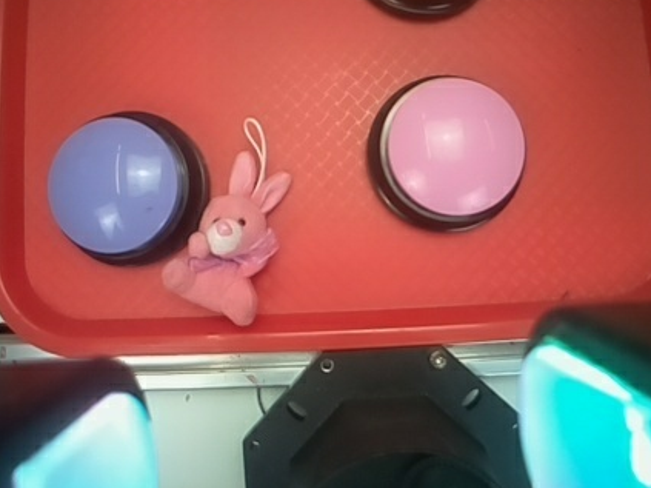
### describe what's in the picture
A red tray holds a small plush rabbit and some round push buttons, with parts of the gripper visible along the bottom edge.

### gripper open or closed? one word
Open

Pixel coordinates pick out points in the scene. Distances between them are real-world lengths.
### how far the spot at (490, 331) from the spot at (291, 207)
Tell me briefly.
Straight line: 5.0 in.

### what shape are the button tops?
The button tops are round and slightly domed.

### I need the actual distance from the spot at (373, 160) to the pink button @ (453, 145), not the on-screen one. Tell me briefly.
Estimated: 1.7 in.

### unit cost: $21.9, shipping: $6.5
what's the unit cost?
$21.9 per unit

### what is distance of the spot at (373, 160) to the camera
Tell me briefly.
The spot at (373, 160) sits about 10.5 in away.

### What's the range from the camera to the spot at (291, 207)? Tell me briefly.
I'd say 11.3 in.

